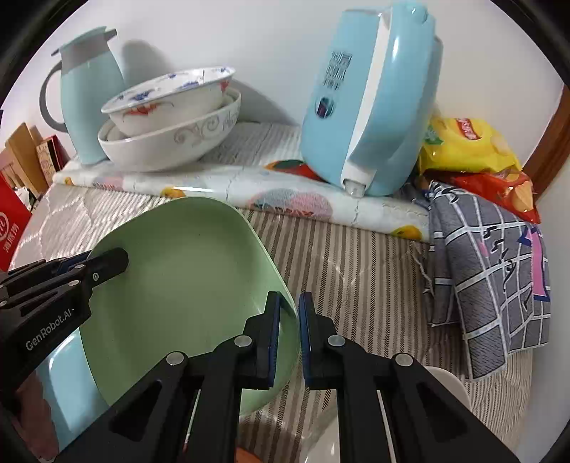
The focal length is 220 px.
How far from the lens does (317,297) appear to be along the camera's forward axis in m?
0.176

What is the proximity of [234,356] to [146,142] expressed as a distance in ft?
0.656

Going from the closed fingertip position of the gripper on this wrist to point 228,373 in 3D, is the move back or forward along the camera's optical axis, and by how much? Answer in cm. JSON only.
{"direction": "back", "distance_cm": 7.0}

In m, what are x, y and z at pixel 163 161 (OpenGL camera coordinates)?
(-0.132, 0.085, -0.192)

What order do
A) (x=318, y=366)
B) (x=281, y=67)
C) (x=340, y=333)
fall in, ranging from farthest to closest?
(x=281, y=67) → (x=340, y=333) → (x=318, y=366)

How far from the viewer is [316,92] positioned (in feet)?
0.615

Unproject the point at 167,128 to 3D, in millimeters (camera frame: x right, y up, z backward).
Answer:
(-112, 105, -159)

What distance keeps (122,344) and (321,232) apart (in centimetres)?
19.9

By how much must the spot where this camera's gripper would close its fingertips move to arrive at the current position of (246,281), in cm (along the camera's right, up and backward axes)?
(-3.0, 1.0, -1.4)

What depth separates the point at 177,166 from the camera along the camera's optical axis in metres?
0.215

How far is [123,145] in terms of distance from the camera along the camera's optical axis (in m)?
0.154

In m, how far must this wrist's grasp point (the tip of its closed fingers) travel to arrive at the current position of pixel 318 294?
0.054

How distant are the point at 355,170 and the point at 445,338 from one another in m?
0.190

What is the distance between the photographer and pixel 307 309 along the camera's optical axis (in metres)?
0.100

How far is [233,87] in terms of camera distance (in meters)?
0.277

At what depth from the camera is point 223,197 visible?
0.200 meters

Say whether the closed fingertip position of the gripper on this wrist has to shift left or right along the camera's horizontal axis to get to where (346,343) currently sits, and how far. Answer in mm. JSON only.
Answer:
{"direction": "right", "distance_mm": 21}

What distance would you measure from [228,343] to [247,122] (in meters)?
0.338

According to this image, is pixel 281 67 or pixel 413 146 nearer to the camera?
pixel 413 146

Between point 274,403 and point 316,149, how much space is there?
0.791ft

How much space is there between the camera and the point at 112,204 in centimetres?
20.8

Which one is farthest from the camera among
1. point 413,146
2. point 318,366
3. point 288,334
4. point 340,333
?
point 413,146

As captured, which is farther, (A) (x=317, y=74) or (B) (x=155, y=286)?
(A) (x=317, y=74)

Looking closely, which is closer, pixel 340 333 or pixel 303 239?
pixel 340 333

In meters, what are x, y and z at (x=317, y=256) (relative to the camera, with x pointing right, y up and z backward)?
(0.025, -0.013, -0.196)

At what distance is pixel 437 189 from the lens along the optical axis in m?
0.172

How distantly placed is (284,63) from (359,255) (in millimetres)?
284
